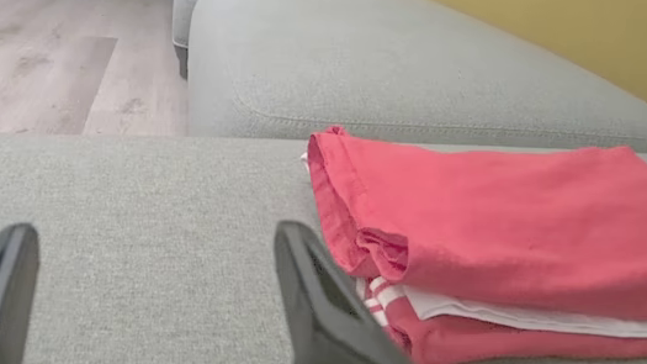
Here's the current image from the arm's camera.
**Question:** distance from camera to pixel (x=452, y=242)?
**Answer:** about 274 millimetres

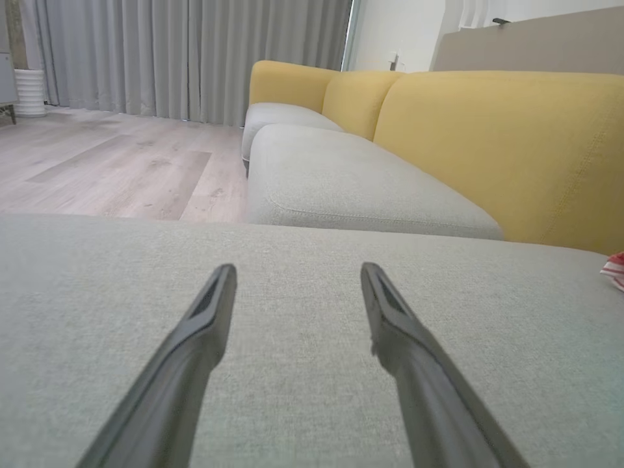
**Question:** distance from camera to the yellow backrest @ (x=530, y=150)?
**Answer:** about 733 millimetres

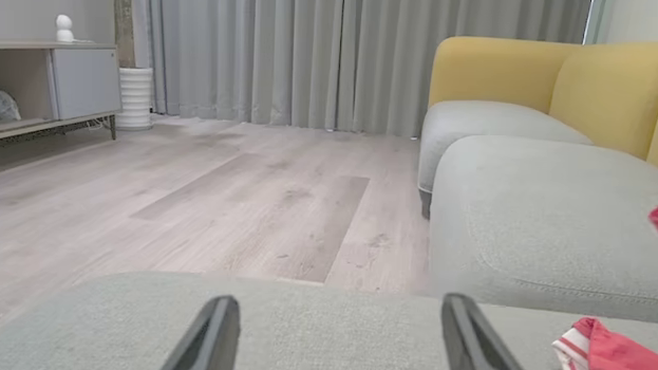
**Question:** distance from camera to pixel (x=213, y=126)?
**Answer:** about 3630 millimetres

